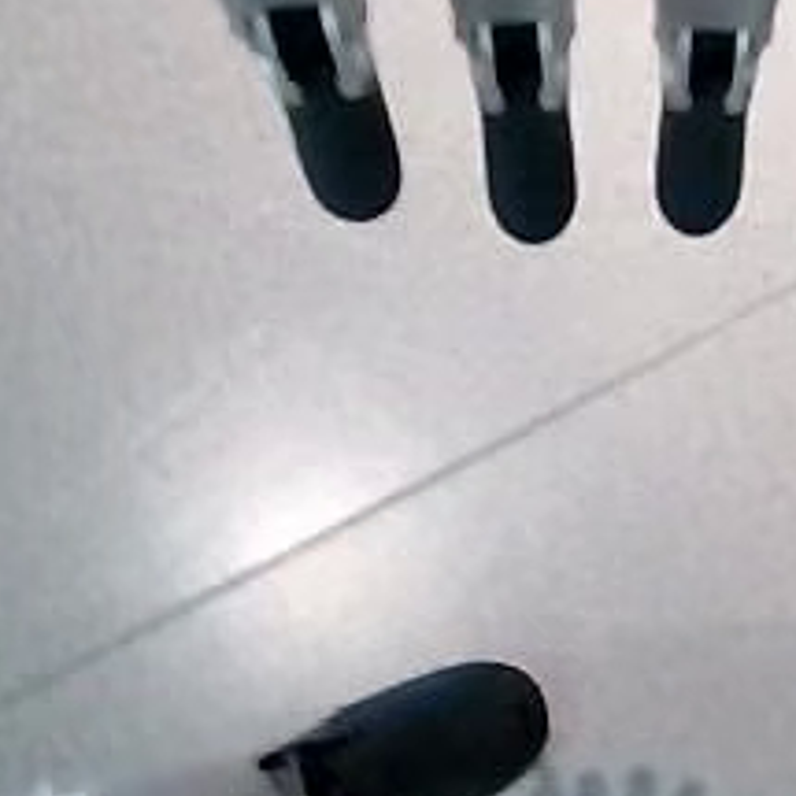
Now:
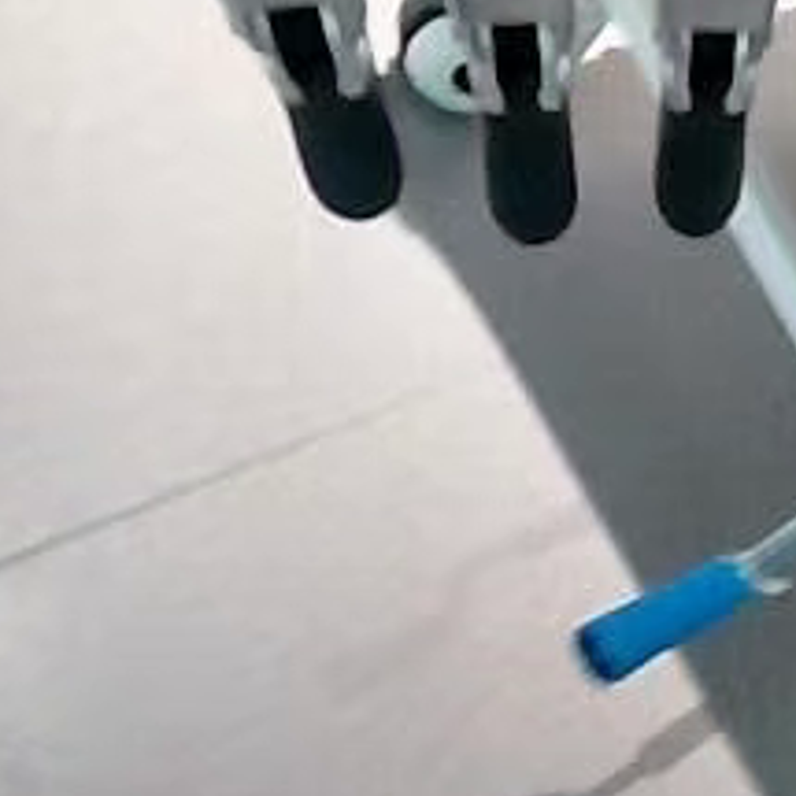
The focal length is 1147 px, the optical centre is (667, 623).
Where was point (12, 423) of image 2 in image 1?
[545, 282]
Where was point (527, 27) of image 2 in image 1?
on the gripper
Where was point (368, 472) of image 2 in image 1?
out of view
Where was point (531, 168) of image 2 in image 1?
on the gripper
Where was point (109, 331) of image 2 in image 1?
[625, 178]
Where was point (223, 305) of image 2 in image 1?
hidden
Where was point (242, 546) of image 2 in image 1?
[760, 391]
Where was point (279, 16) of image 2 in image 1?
on the gripper
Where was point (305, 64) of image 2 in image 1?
on the gripper
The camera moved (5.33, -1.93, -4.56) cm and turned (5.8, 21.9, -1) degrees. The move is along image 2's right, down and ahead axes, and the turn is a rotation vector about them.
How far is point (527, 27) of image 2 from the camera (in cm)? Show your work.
Same point in image 1: it moves with the camera, so can't triangulate
Depth ≈ 15.3 cm
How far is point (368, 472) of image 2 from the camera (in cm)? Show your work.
Same point in image 1: out of view, so can't triangulate
Depth ≈ 67.7 cm
